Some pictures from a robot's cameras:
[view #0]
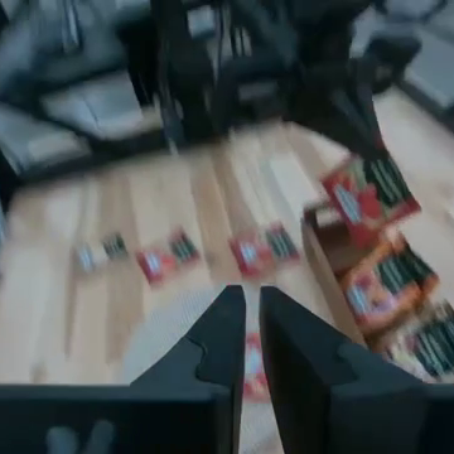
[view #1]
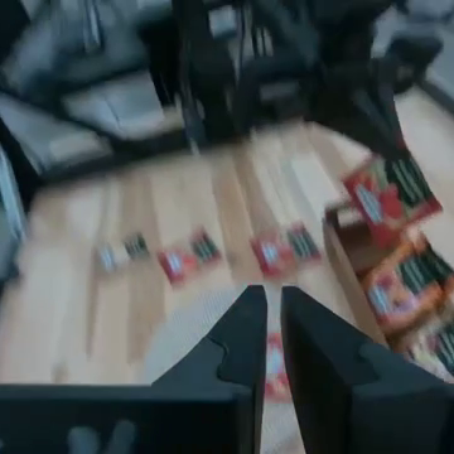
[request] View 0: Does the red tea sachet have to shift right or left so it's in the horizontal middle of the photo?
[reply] left
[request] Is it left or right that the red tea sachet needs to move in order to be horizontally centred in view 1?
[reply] left
